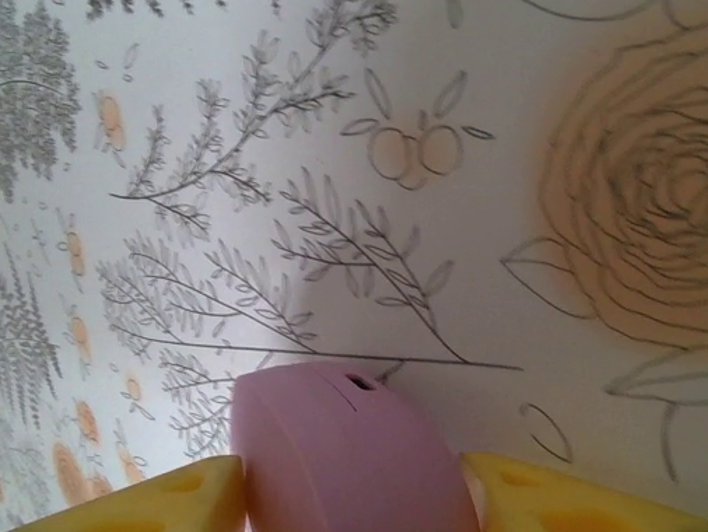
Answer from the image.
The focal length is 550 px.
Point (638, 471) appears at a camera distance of 81 millimetres.
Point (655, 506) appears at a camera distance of 71 millimetres.
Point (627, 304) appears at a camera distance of 78 millimetres.
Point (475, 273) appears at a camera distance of 93 millimetres.
